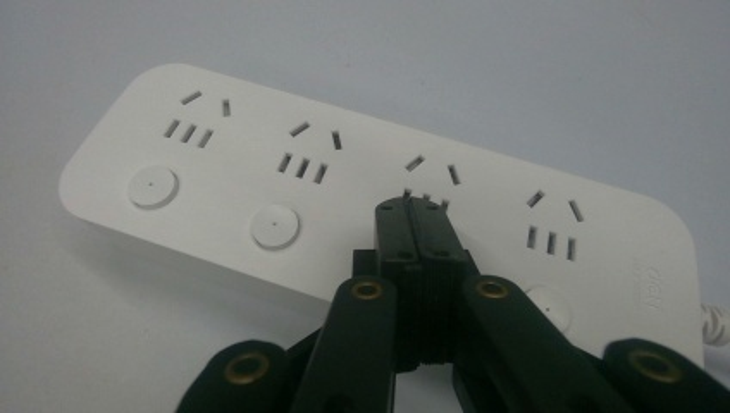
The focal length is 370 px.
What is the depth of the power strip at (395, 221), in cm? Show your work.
Physical size: about 19.8 cm
Edges: (90, 134), (699, 308)
Size in pixels = sqrt((699 - 90)^2 + (308 - 134)^2) = 633 px
Depth = focal length * physical size / size in pixels = 370 * 19.8 / 633 = 11.6 cm
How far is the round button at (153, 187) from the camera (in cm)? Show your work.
Physical size: about 1.4 cm
Edges: (136, 205), (170, 171)
Size in pixels = sqrt((170 - 136)^2 + (205 - 171)^2) = 48 px
Depth = focal length * physical size / size in pixels = 370 * 1.4 / 48 = 10.8 cm
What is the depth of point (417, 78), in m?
0.183
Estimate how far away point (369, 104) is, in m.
0.175
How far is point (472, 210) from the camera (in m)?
0.120
